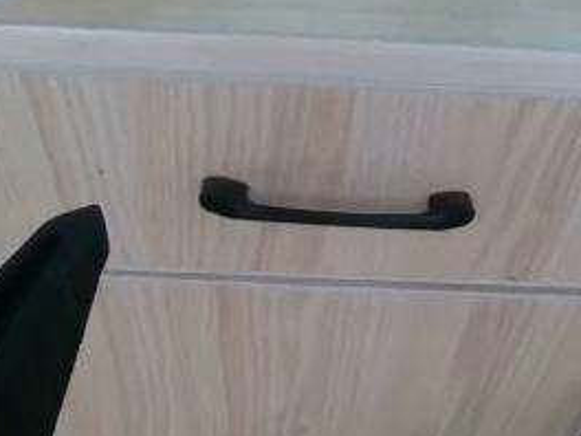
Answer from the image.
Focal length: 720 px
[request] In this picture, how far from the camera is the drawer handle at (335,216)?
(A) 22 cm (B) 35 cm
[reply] (B) 35 cm
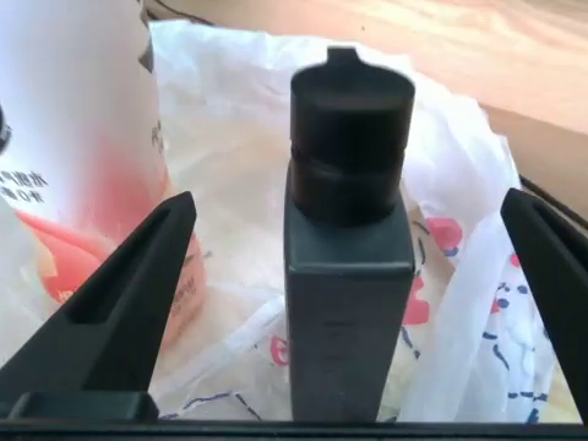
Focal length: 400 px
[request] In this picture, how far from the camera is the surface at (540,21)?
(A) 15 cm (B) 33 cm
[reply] (B) 33 cm
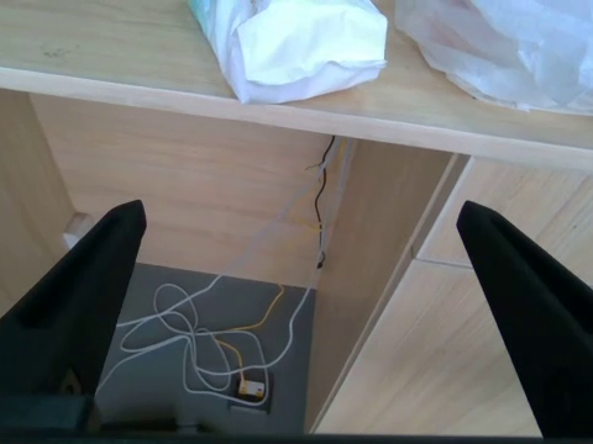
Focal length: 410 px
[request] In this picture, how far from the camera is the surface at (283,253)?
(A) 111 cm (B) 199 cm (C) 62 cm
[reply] (A) 111 cm
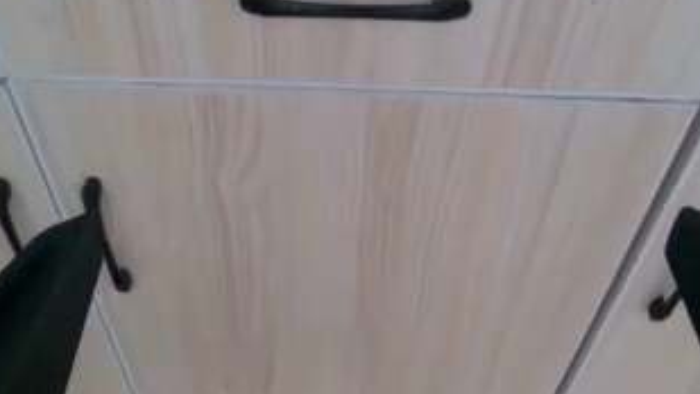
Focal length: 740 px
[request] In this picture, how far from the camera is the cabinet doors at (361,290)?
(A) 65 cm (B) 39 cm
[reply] (A) 65 cm
